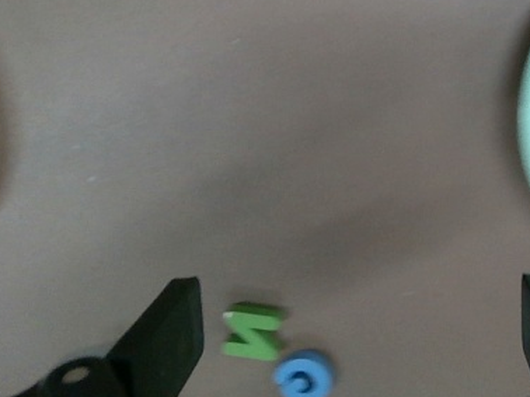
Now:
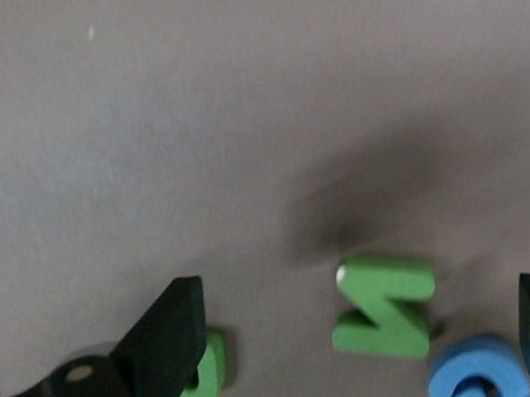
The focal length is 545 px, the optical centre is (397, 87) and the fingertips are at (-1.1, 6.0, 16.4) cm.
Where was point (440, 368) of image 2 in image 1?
[281, 366]
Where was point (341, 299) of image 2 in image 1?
[226, 328]
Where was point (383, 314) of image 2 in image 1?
[250, 336]
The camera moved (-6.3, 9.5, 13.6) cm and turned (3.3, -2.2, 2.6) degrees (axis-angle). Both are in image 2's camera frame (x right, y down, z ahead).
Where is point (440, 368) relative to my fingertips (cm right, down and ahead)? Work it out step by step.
Same point in image 1: (281, 366)
Lens distortion: small
With the camera's turn undone = (281, 366) rotated by (-3.3, 2.2, -2.6) degrees = (313, 409)
Disparity in x = 313 − 440 = -127 px
Pixels from centre = 313 − 397 = -84 px
Depth = (focal length × move right − pixels from centre × move ahead) ÷ disparity = (545 × (-6.3) − (-84) × 13.6) ÷ (-127) = (-3433.5 − (-1142.4)) ÷ (-127) = -2291.1 ÷ (-127) = 18.0 cm
Right of the camera = (x − centre x) × depth ÷ focal length = (440 − 397) × 18.0 ÷ 545 = 1.4 cm
Down from the camera = (y − centre y) × depth ÷ focal length = (368 − 87) × 18.0 ÷ 545 = 9.3 cm
Offset = (right, down, depth) − fingertips = (1.4, 9.3, 18.0) − (-1.1, 6.0, 16.4) = (2.5, 3.3, 1.6) cm
Would closing now pinch that exact spot? no
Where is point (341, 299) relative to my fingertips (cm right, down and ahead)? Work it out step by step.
Same point in image 1: (226, 328)
Lens distortion: small
With the camera's turn undone = (226, 328) rotated by (-3.3, 2.2, -2.6) degrees = (256, 371)
Disparity in x = 256 − 341 = -85 px
Pixels from centre = 256 − 397 = -141 px
Depth = (focal length × move right − pixels from centre × move ahead) ÷ disparity = (545 × (-6.3) − (-141) × 13.6) ÷ (-85) = (-3433.5 − (-1917.6)) ÷ (-85) = -1515.9 ÷ (-85) = 17.8 cm
Right of the camera = (x − centre x) × depth ÷ focal length = (341 − 397) × 17.8 ÷ 545 = -1.8 cm
Down from the camera = (y − centre y) × depth ÷ focal length = (299 − 87) × 17.8 ÷ 545 = 6.9 cm
Offset = (right, down, depth) − fingertips = (-1.8, 6.9, 17.8) − (-1.1, 6.0, 16.4) = (-0.7, 0.9, 1.4) cm
Would closing now pinch that exact spot? maybe
